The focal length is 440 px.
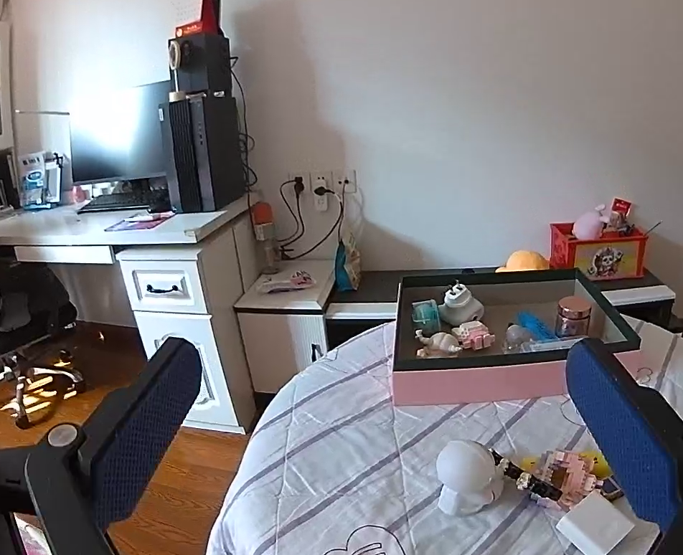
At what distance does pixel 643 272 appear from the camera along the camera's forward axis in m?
1.38

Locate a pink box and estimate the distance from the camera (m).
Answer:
(483, 381), 0.450 m

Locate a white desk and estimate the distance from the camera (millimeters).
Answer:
(117, 236), 1258 millimeters

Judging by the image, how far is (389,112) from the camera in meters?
1.51

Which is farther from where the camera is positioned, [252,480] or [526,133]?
[526,133]

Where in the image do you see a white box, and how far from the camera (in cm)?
(595,528), 25.2 cm

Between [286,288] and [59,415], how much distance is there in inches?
45.48

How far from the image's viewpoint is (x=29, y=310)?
149.4 cm

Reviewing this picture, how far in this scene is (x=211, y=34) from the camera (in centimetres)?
128.1

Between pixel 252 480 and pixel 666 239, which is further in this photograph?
pixel 666 239

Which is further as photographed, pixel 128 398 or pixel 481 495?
pixel 481 495

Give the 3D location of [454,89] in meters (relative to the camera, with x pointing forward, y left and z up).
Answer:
(1.442, -0.402, 0.669)

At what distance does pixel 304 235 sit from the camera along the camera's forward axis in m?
1.70

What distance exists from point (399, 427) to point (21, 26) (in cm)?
259.2

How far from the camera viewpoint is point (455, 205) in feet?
5.22

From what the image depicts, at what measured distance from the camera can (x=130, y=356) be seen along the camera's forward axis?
1.98m

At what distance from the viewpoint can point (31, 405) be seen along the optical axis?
60.01 inches

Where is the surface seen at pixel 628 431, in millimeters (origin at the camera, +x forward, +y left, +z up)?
(74, -58, -35)

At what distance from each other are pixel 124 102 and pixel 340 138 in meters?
0.88

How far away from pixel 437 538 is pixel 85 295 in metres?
2.34
